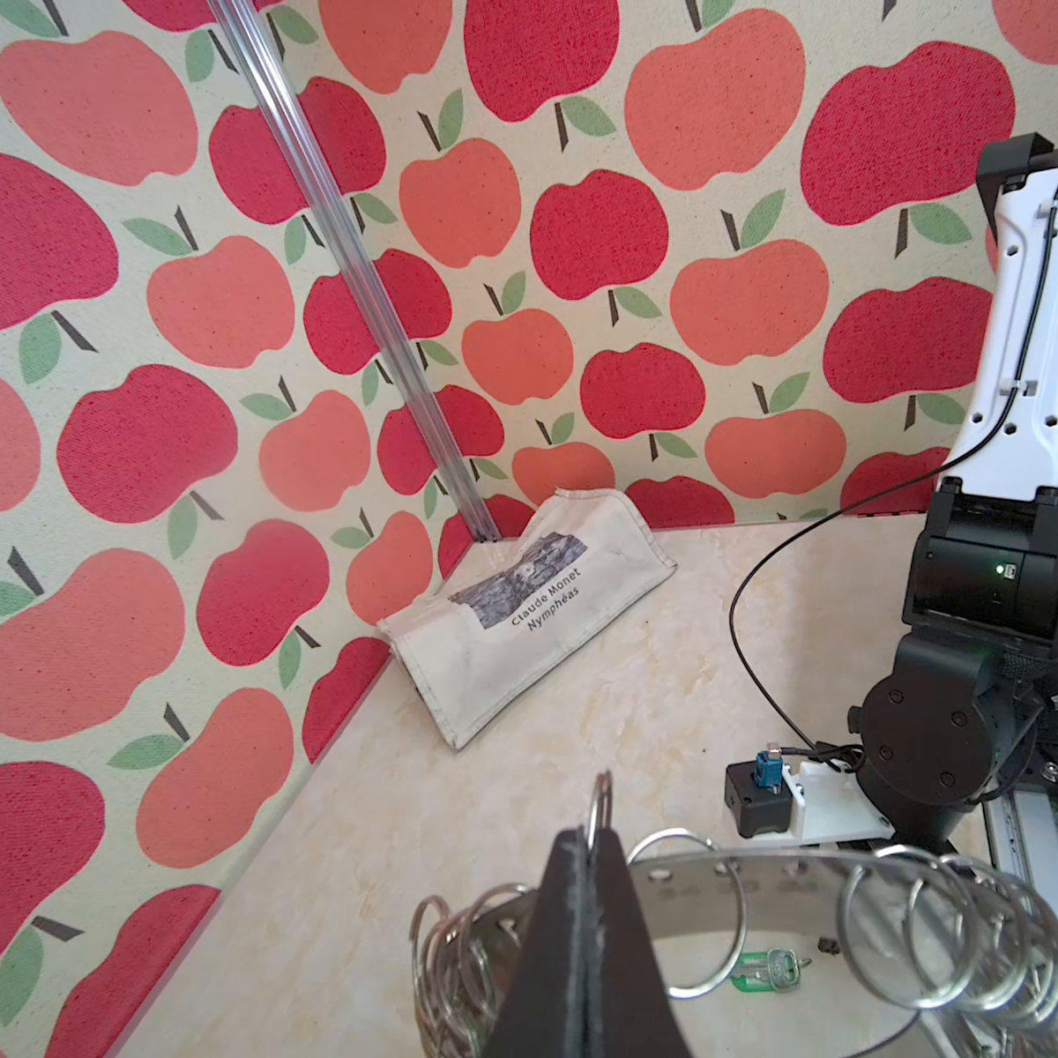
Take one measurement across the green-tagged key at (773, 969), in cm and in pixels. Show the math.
Real size ≈ 4.6 cm
Edges: (734, 969), (801, 969)
Apparent size = 801 - 734 = 67 px
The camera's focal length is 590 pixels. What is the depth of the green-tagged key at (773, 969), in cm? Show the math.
Distance from the camera = focal length · real size / apparent size = 590 · 4.6 / 67 = 40.5 cm
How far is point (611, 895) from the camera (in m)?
0.077
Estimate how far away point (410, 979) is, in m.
0.497
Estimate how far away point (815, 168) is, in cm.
62.9
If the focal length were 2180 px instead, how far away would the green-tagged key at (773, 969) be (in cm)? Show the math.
Distance from the camera = focal length · real size / apparent size = 2180 · 4.6 / 67 = 149.7 cm
